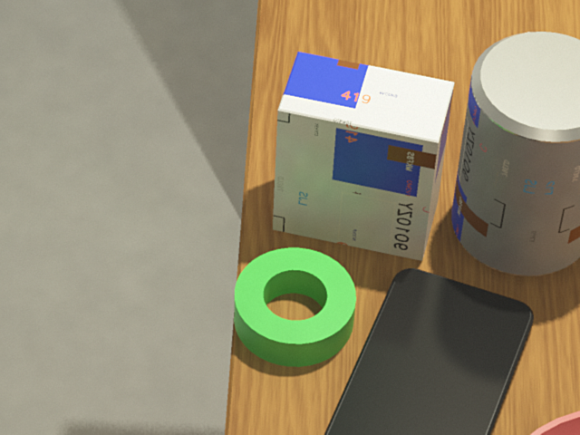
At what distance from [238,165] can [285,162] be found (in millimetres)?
883

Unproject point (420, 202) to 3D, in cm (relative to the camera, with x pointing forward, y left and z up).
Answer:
(101.8, -6.5, 0.7)

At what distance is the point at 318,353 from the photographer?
3.288 ft

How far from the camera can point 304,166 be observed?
1.019 m

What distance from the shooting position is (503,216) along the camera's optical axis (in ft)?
3.325

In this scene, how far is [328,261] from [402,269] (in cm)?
4.5

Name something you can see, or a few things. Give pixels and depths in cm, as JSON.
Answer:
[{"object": "box", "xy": [360, 155], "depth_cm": 100.3}, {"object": "can", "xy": [522, 157], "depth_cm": 97.8}]

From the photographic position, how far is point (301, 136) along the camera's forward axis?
1.003 metres

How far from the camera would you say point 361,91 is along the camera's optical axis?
100.2 cm

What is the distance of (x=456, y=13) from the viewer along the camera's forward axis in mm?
1173

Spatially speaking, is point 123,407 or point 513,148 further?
point 123,407

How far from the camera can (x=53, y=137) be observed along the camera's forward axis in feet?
6.288

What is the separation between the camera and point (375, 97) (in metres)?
1.000

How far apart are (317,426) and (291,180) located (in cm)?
12.8

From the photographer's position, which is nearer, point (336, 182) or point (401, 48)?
point (336, 182)

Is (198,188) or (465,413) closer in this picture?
(465,413)

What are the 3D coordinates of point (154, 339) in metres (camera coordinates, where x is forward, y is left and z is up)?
(1.768, 0.117, -0.106)

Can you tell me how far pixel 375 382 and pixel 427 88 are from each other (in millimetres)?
147
